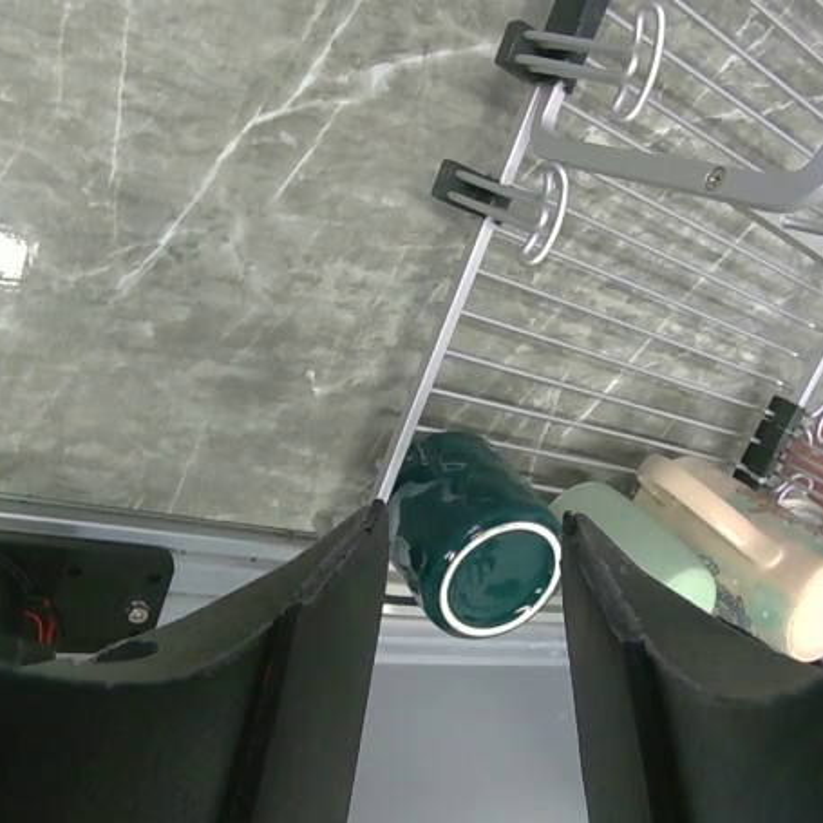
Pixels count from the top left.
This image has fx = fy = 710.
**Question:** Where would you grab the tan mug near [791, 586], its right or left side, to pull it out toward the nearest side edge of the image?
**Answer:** right

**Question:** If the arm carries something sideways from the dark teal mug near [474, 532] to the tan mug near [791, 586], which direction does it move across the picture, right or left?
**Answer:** right

